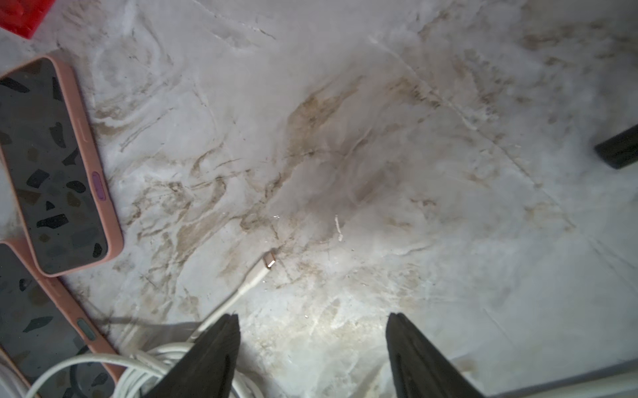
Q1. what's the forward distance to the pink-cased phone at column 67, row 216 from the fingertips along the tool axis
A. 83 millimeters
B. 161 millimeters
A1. A

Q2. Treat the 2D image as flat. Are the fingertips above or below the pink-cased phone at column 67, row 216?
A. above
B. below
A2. B

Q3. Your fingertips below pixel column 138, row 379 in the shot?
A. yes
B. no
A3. B

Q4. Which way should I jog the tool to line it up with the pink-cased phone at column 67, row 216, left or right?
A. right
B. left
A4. B

